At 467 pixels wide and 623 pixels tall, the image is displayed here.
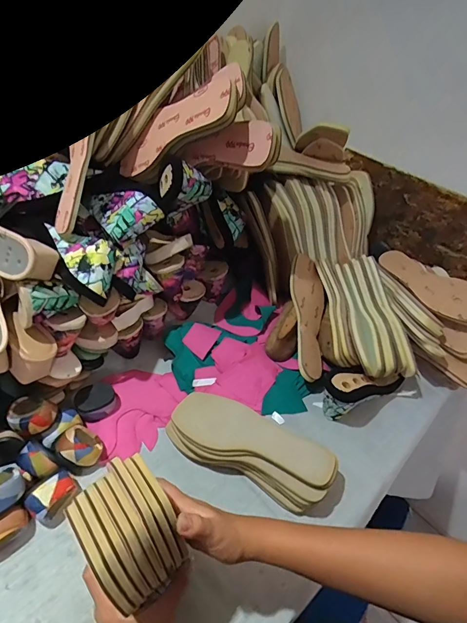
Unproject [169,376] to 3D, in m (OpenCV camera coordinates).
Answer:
(-0.117, 0.118, 0.681)

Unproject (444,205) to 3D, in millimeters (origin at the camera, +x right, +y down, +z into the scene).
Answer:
(402, -201, 713)

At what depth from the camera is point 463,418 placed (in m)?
0.97

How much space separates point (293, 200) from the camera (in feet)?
2.42

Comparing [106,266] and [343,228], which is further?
[343,228]

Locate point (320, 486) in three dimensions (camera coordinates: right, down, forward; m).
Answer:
(0.117, 0.236, 0.505)

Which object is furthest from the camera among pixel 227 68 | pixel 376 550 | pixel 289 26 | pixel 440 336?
pixel 289 26

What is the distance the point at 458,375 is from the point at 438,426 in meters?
0.45

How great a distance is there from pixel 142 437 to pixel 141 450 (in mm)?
23

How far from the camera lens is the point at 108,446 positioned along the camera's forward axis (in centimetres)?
57.9

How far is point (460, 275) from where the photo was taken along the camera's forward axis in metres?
0.77

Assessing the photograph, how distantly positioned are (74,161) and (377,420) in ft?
2.10

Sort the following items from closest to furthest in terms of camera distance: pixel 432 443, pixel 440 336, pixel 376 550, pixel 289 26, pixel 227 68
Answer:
pixel 376 550
pixel 227 68
pixel 440 336
pixel 289 26
pixel 432 443

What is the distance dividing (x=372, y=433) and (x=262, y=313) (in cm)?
29.6

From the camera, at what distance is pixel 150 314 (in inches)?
27.20

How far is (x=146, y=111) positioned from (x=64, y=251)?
23.8 centimetres

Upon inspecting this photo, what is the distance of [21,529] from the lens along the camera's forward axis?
481 millimetres

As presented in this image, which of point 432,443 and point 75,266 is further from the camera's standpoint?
point 432,443

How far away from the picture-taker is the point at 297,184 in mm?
735

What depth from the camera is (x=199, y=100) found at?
19.54 inches

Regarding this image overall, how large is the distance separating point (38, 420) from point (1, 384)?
75 mm

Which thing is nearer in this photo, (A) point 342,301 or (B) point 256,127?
(B) point 256,127

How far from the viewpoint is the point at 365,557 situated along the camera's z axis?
0.34 metres
